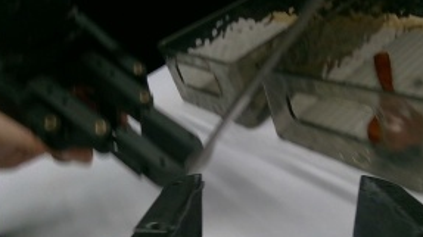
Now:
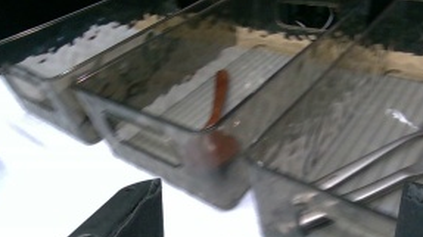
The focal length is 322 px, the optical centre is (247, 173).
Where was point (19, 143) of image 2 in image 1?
hidden
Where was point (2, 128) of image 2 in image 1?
hidden
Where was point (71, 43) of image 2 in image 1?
[222, 36]
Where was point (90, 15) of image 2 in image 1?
[239, 9]
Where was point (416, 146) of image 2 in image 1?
out of view
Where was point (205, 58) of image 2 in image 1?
[364, 40]
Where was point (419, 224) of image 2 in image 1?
on the gripper
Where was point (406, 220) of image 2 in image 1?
on the gripper
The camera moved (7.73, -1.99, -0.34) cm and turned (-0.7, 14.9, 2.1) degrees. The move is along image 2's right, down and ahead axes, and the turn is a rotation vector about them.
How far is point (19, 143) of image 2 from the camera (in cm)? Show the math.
Match in image 1: hidden, so can't triangulate
Estimated depth ≈ 35.3 cm
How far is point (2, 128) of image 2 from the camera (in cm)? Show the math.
Match in image 1: hidden, so can't triangulate
Estimated depth ≈ 38.1 cm
